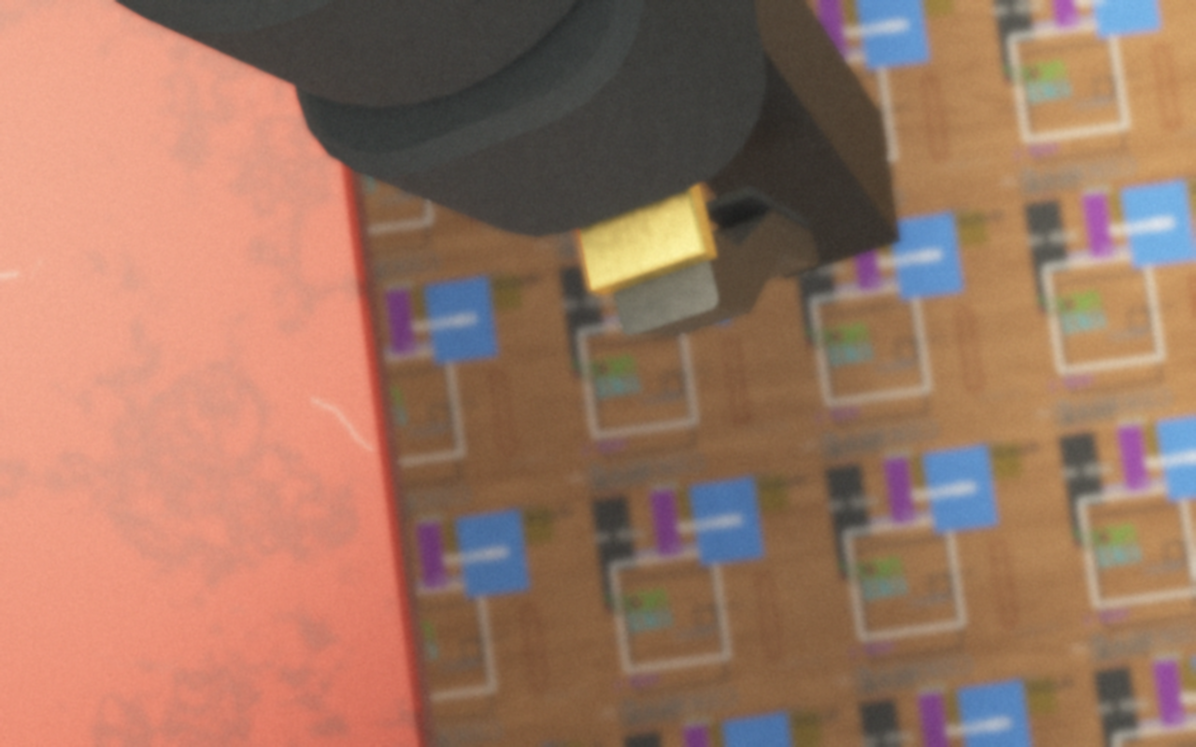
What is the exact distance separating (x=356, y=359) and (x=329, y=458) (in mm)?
25

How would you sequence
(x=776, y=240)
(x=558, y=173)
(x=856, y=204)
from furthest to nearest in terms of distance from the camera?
(x=856, y=204)
(x=776, y=240)
(x=558, y=173)

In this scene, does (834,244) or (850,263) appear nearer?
(834,244)

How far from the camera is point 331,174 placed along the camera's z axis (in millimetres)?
499

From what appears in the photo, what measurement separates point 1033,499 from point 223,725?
0.903 metres

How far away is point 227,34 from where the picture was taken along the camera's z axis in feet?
0.816

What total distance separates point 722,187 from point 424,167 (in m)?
0.133

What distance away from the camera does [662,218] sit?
32.2 cm

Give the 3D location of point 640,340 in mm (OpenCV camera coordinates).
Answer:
(27, -21, 1321)

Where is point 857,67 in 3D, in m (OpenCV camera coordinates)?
(0.169, -0.199, 1.330)

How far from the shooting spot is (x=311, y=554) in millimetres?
494

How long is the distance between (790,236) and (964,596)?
967 mm

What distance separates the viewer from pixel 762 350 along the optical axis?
1320mm

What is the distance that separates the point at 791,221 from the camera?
38.5 cm

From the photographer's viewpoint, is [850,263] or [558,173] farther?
[850,263]

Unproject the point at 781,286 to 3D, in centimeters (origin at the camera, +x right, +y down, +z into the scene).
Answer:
(11.9, -5.7, 132.3)

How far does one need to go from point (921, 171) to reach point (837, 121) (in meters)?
0.937

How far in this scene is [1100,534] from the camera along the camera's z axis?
4.310 feet

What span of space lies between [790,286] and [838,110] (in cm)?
91.5

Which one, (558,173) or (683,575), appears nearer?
(558,173)

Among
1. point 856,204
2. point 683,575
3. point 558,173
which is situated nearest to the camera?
point 558,173

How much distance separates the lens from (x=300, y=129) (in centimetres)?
49.9

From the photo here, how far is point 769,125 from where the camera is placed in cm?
39.2
